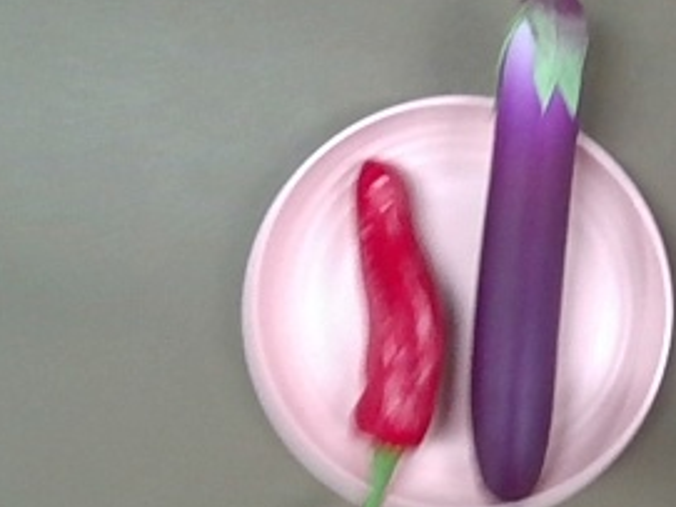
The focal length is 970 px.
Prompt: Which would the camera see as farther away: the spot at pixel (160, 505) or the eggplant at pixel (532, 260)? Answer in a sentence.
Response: For the spot at pixel (160, 505) versus the eggplant at pixel (532, 260), the deeper object is the spot at pixel (160, 505).

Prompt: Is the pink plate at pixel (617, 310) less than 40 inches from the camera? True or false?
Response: true

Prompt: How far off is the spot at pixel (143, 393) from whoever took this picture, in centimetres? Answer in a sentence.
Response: The range from the camera to the spot at pixel (143, 393) is 50.4 centimetres.

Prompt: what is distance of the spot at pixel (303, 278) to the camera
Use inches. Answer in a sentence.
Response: The depth of the spot at pixel (303, 278) is 18.6 inches.

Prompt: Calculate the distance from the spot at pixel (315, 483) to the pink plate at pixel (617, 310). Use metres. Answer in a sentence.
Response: The spot at pixel (315, 483) and the pink plate at pixel (617, 310) are 0.172 metres apart.

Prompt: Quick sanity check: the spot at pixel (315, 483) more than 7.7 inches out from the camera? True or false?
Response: true

